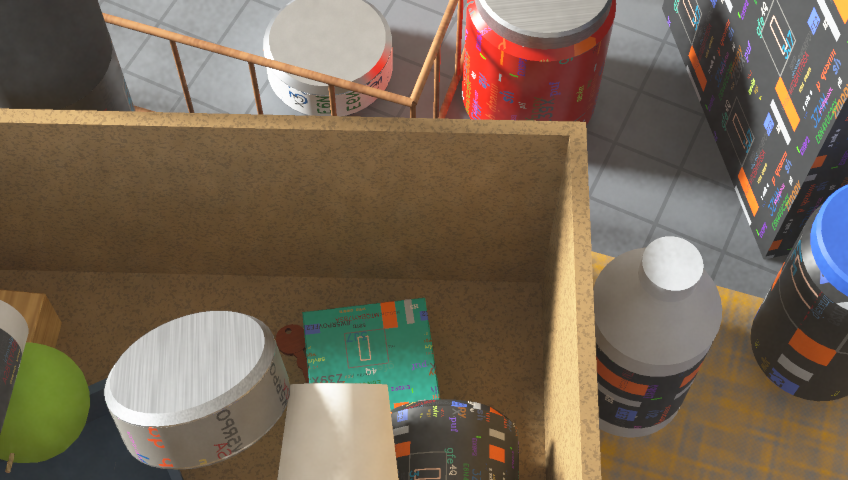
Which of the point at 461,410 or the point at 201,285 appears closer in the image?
the point at 461,410

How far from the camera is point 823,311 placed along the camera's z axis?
675mm

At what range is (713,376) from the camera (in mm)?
774

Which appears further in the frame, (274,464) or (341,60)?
(341,60)

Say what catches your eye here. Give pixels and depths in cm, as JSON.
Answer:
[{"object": "bottle", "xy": [651, 334], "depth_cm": 65.2}]

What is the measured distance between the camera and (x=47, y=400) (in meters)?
0.660

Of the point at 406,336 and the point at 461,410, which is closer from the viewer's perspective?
the point at 461,410

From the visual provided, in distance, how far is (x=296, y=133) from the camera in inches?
25.87

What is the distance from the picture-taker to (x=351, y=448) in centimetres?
60.8

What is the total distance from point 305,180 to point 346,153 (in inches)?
1.45

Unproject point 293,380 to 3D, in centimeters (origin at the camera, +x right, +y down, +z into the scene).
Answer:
(-7.8, 8.4, 76.8)

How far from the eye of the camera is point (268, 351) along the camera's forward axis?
61.5 centimetres

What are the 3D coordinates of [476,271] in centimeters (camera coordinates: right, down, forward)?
(3.2, 1.9, 78.9)

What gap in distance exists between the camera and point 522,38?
29.50 inches

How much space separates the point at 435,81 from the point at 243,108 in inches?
5.65

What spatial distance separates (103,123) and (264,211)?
112mm

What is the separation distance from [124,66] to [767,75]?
1.394 ft

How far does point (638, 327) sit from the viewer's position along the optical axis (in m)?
0.653
